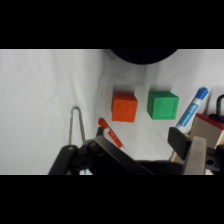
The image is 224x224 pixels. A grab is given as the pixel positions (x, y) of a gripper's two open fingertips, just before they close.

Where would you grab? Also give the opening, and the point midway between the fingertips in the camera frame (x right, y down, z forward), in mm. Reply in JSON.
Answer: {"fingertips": [[108, 105], [138, 108]], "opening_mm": 78, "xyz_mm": [28, -17, 311]}

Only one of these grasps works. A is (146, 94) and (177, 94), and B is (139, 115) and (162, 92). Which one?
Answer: A

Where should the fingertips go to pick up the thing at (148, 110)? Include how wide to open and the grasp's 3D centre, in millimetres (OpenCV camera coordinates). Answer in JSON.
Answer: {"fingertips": [[148, 117], [161, 89]], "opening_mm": 81, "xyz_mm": [108, -24, 311]}

